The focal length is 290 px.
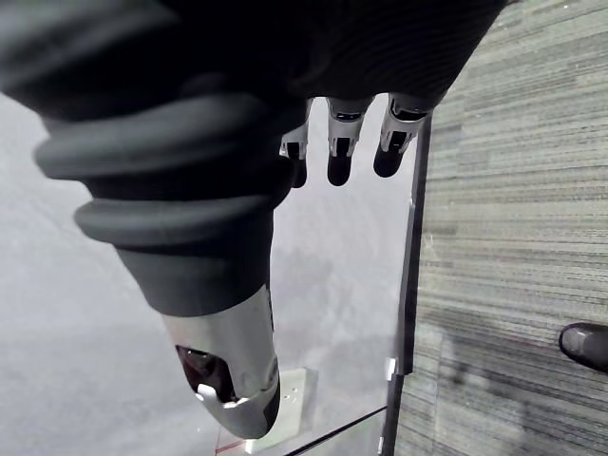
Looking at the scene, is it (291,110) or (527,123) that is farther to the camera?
(527,123)

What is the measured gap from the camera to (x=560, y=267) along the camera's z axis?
479 mm

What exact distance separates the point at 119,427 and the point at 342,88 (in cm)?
28.8

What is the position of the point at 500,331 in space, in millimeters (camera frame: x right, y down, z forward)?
(369, 168, 521)

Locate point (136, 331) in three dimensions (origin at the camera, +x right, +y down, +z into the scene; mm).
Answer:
(-129, 75, 234)

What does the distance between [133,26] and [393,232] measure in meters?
0.580

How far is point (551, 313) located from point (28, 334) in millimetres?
668

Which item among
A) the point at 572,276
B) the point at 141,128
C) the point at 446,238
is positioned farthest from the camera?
the point at 446,238

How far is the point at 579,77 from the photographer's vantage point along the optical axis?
0.499 metres

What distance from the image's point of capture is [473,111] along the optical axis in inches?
24.00

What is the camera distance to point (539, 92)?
1.761 feet

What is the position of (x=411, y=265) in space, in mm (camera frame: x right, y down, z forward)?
(254, 60, 631)

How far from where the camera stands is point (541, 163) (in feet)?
1.694

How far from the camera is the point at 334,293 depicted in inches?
17.12

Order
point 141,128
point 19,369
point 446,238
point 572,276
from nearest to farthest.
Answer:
point 141,128 < point 19,369 < point 572,276 < point 446,238

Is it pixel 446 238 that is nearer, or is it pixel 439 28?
pixel 439 28

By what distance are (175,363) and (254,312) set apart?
0.779 feet

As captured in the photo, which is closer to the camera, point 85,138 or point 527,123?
point 85,138

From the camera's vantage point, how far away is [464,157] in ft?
1.991

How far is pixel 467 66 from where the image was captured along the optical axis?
24.97 inches

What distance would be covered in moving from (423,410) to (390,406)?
0.207 feet

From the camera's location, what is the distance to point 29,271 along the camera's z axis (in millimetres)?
184

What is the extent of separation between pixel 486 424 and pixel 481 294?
0.750ft
